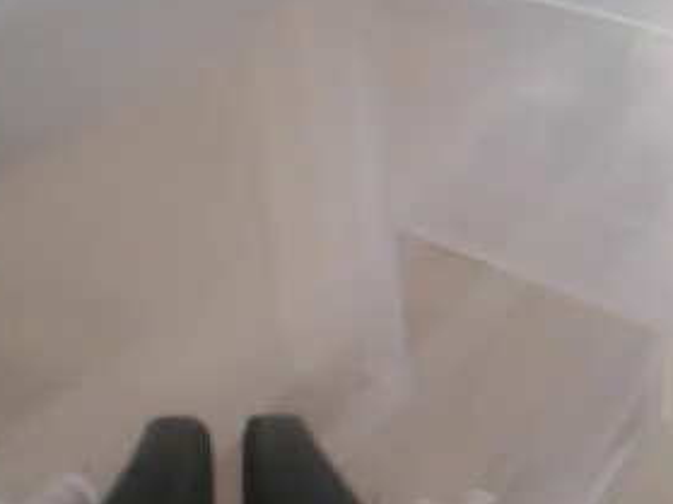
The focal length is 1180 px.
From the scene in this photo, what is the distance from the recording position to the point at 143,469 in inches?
3.82

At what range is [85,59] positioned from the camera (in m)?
0.11

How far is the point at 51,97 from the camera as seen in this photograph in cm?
10.4

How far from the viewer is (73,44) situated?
0.10 m
